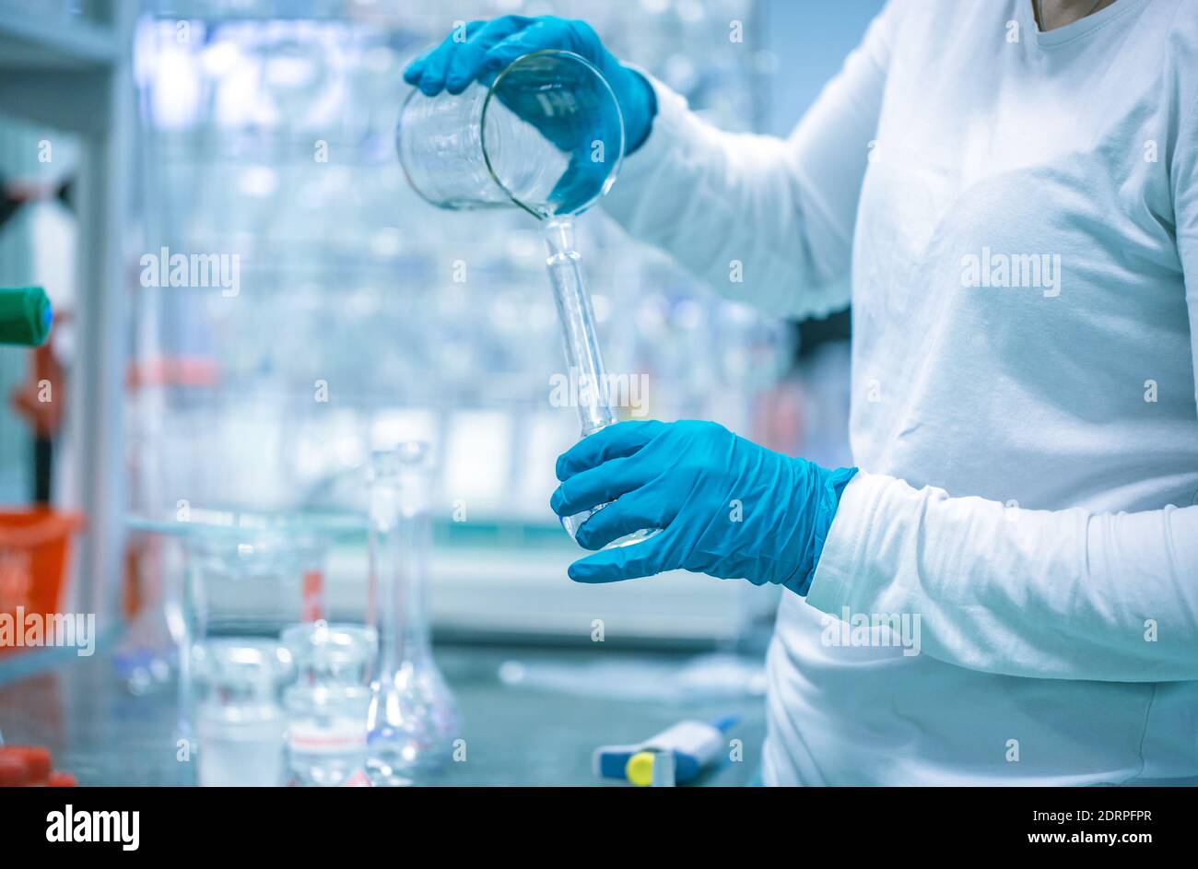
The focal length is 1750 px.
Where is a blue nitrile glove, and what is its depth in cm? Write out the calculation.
Location: (696, 505)
Endpoints: (557, 488), (830, 522)
Size in the image = √((830 - 557)² + (522 - 488)²) = 275 px
True size ≈ 17.0 cm
Distance = focal length × true size / size in the image = 1750 × 17.0 / 275 = 108.2 cm
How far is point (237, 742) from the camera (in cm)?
114.8
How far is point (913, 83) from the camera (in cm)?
124.4
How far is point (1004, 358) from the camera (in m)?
1.132
